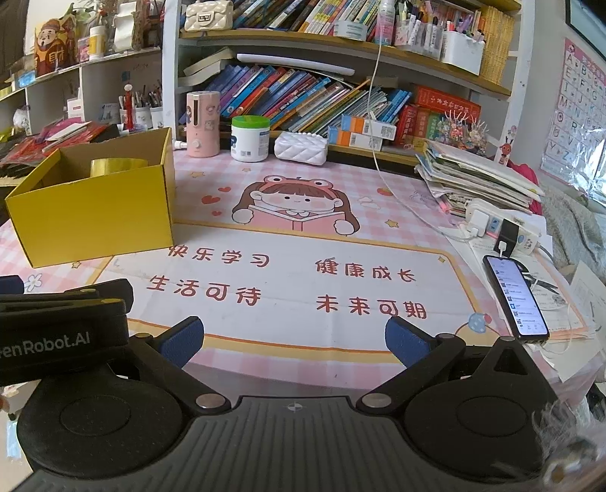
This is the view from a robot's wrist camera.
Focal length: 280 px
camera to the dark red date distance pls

This image doesn't seem to have a dark red date in it.

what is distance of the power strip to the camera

about 46.3 cm

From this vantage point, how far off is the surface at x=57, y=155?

about 36.6 cm

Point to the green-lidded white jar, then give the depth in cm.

x=249, y=137, 60.6 cm

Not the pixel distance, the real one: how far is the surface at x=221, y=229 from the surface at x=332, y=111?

about 50.8 cm

